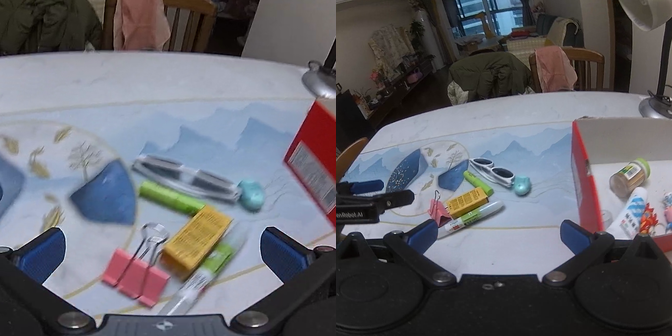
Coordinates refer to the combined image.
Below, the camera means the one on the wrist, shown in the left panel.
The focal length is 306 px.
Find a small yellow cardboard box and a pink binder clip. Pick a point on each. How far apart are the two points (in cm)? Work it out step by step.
Small yellow cardboard box: at (196, 241), depth ~ 26.1 cm
Pink binder clip: at (135, 275), depth ~ 23.8 cm
Offset in the image plane ~ 5.7 cm
Depth offset = 26.1 - 23.8 = 2.3 cm
Straight-line distance = sqrt(offset in the image plane**2 + depth offset**2) = sqrt(5.7**2 + 2.3**2) = 6.1 cm
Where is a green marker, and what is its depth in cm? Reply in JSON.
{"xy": [172, 196], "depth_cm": 31.6}
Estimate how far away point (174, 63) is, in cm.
59.0
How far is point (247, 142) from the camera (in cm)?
43.9
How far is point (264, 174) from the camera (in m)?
0.40
